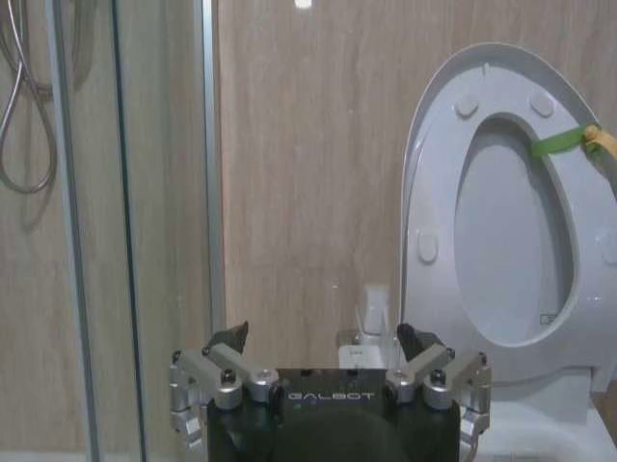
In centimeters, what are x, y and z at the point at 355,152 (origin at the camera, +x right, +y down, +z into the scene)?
(10.9, -17.2, 83.6)

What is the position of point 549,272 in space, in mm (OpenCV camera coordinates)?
(434, 47, 573)

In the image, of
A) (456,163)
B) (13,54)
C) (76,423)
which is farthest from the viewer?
(76,423)

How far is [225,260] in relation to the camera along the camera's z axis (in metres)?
0.877

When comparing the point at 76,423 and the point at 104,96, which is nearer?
the point at 104,96

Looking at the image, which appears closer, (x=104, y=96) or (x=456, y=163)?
(x=456, y=163)

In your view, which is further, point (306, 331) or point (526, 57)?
point (306, 331)

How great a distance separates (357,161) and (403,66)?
21.5 centimetres

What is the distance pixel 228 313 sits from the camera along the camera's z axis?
898 mm

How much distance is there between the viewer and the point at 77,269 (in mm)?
480

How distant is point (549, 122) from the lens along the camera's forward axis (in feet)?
1.758

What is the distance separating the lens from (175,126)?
2.447 ft

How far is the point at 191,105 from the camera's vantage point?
2.524ft

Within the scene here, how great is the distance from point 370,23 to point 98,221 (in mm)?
824

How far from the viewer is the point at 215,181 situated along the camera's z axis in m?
0.822

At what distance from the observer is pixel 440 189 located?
1.749ft

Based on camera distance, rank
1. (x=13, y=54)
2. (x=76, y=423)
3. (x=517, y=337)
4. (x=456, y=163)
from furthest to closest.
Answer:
(x=76, y=423), (x=13, y=54), (x=517, y=337), (x=456, y=163)

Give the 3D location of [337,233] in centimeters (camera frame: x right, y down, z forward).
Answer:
(6.5, -1.0, 86.8)

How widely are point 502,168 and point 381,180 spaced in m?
0.320

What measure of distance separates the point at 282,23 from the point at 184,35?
243mm

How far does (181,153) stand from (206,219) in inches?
5.56

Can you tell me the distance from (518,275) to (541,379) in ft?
0.460

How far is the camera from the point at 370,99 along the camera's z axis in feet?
2.678
